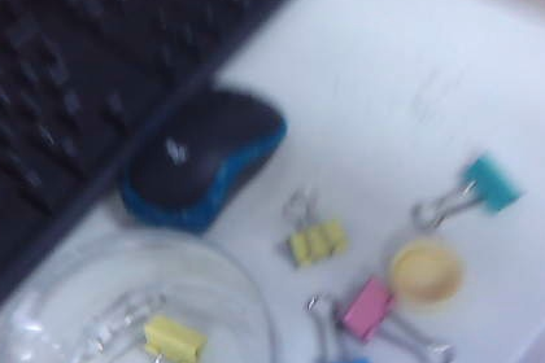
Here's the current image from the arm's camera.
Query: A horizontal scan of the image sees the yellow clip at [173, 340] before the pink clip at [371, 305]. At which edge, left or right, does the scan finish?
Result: right
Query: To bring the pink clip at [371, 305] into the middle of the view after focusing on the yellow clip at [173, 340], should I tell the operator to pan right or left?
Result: right
